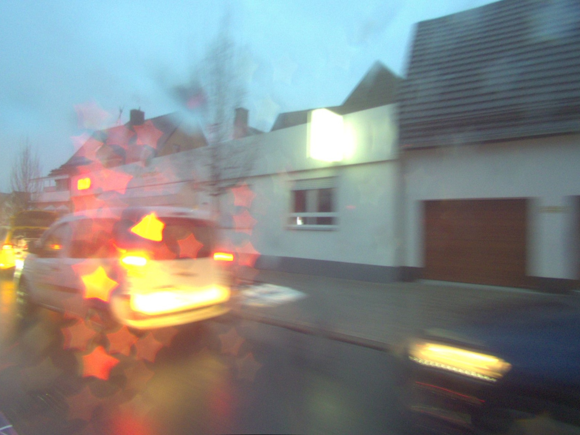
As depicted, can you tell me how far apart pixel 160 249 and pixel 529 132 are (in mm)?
8502

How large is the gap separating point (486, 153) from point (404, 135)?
1.95 m

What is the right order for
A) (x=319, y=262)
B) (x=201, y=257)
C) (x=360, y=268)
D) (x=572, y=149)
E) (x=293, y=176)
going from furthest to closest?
1. (x=293, y=176)
2. (x=319, y=262)
3. (x=360, y=268)
4. (x=572, y=149)
5. (x=201, y=257)

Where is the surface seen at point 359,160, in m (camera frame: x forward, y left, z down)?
(10.35, -1.93, -1.55)

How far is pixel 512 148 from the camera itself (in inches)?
347

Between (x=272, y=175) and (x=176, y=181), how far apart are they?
5.90 meters

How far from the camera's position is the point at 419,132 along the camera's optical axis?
9.69m

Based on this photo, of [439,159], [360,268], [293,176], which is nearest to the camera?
[439,159]

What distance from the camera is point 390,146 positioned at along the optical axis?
9792 millimetres

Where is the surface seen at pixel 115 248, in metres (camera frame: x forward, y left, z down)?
(4.65, 2.32, 0.40)

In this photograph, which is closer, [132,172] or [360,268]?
[360,268]

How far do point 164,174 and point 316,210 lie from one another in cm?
885

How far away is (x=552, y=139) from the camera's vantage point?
8.45 m

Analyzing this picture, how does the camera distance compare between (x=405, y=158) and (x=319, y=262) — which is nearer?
(x=405, y=158)

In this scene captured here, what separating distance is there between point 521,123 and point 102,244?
8944 mm

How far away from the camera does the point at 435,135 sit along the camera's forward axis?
370 inches

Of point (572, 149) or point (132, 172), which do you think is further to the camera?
point (132, 172)

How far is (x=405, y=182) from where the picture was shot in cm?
998

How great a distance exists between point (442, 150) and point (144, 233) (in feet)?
26.1

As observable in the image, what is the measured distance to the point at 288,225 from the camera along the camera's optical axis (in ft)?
39.8

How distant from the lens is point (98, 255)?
14.5ft

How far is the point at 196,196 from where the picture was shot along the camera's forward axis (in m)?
15.3

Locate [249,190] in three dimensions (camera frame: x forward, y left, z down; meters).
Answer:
(13.37, 1.53, -0.96)
